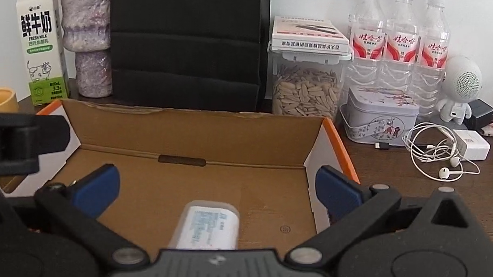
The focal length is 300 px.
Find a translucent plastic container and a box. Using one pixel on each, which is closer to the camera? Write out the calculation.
Translucent plastic container: at (307, 78), depth: about 41.7 cm
Box: at (255, 162), depth: about 35.2 cm
Compare the depths: 35.2 < 41.7
Answer: box
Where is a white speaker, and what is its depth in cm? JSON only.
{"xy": [462, 76], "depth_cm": 38.5}
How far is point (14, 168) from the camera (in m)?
0.088
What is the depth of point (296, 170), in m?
0.346
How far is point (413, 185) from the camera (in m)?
0.303
